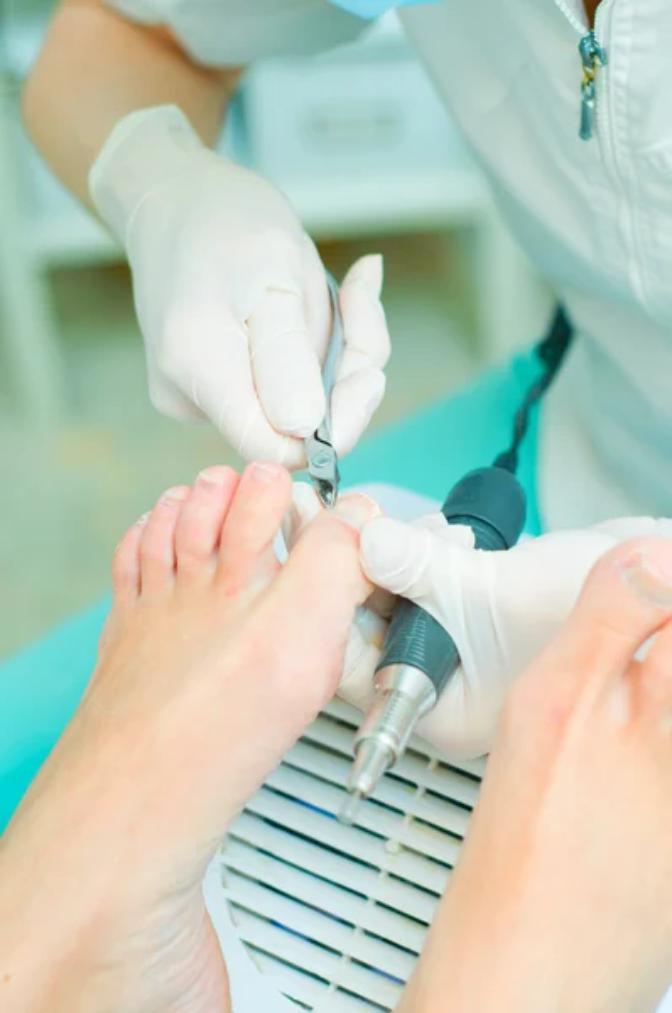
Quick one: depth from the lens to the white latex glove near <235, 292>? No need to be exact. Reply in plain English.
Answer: Along the camera's viewing axis, the white latex glove near <235, 292> is 61 centimeters out.
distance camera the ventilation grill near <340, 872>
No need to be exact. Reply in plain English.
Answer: The camera is separated from the ventilation grill near <340, 872> by 55 centimeters.
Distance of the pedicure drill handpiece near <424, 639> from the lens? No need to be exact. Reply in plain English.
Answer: From the look of it, the pedicure drill handpiece near <424, 639> is 53 centimeters from the camera.
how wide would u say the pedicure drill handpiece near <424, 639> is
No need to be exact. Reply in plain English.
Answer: The real-world width of the pedicure drill handpiece near <424, 639> is close to 2 centimeters.
